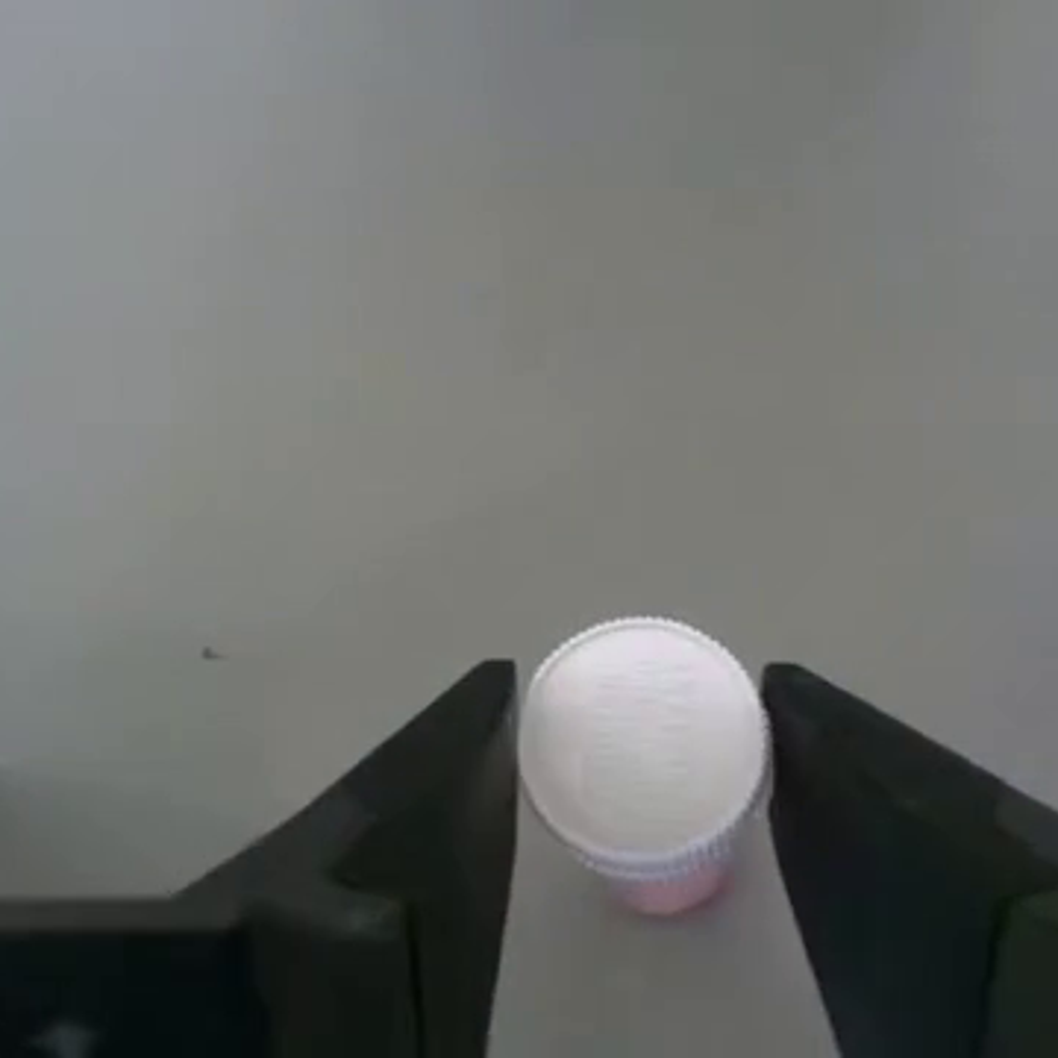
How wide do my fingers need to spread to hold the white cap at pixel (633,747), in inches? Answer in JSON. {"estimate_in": 1.0}
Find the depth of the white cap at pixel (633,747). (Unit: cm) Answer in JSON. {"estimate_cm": 10.0}
